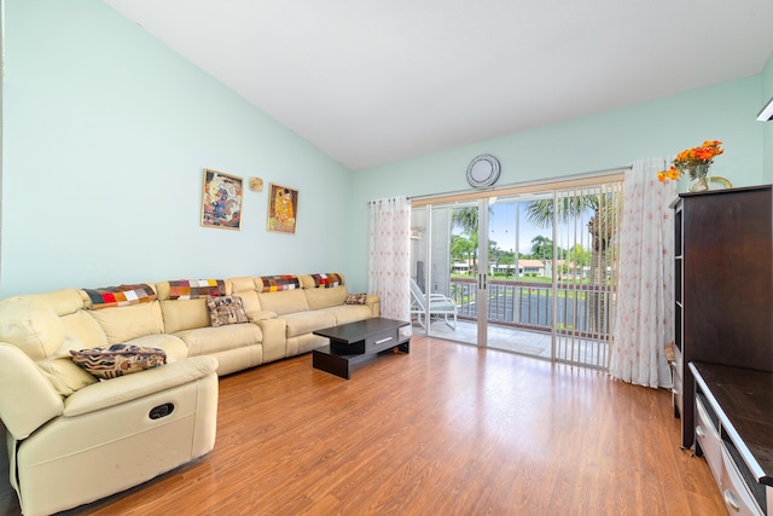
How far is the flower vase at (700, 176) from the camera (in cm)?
231.4
